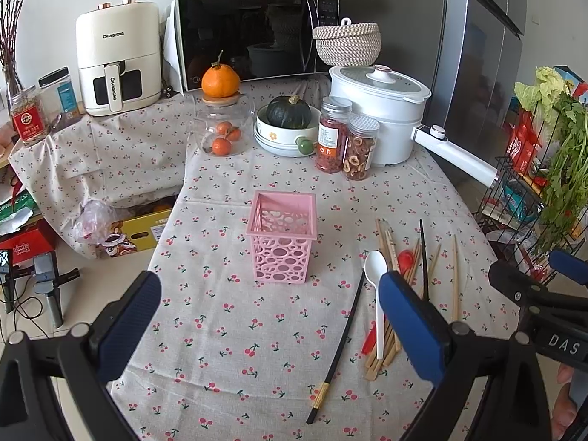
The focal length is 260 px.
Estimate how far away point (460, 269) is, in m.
0.332
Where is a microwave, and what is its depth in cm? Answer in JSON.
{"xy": [262, 27], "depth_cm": 55.7}
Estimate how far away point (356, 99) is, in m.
0.463
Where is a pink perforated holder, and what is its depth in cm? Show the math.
Pixel: (283, 225)
Opposite edges: (279, 281), (283, 192)
Size in pixels = √((283 − 279)² + (281 − 192)²) = 89 px
Real size ≈ 11.7 cm
Distance = focal length × real size ÷ size in pixels = 260 × 11.7 ÷ 89 = 34.2 cm
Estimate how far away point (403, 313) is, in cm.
8.3
